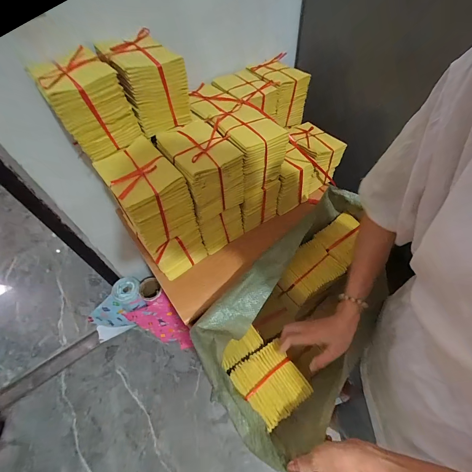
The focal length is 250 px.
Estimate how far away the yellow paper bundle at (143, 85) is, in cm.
56.0
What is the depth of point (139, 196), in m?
0.477
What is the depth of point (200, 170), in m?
0.520
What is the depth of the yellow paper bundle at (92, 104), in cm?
51.0
